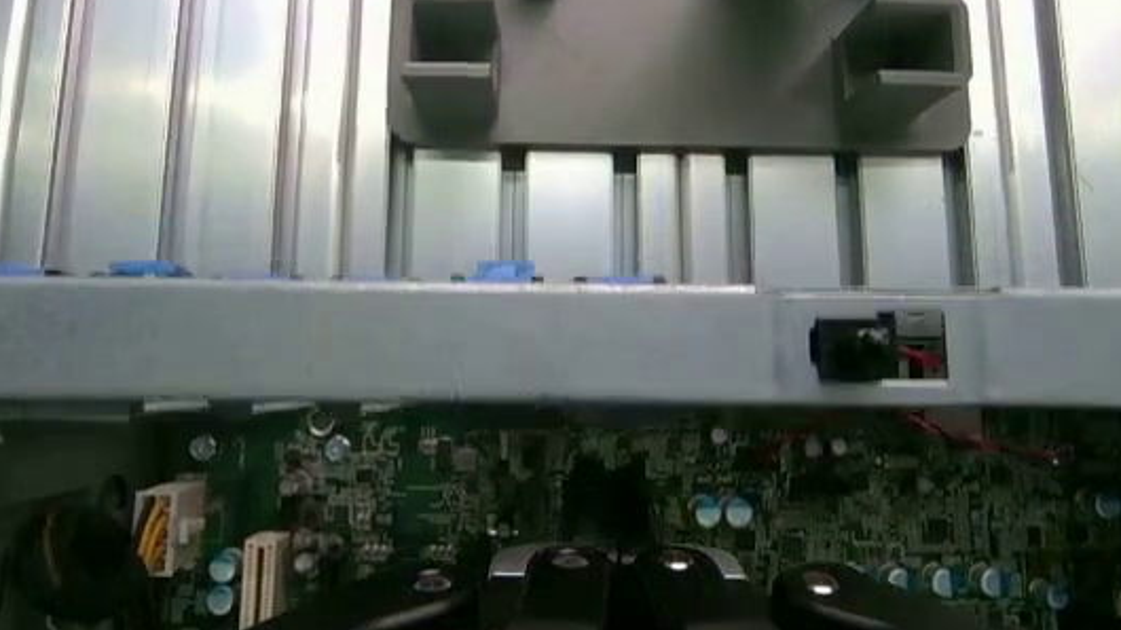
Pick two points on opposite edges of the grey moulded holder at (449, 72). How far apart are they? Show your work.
True size: about 3.1 cm
Edge pixels: (409, 58), (498, 58)
Apparent size = 498 - 409 = 89 px
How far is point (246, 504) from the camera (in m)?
0.256
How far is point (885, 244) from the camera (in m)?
0.297
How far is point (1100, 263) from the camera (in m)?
0.296
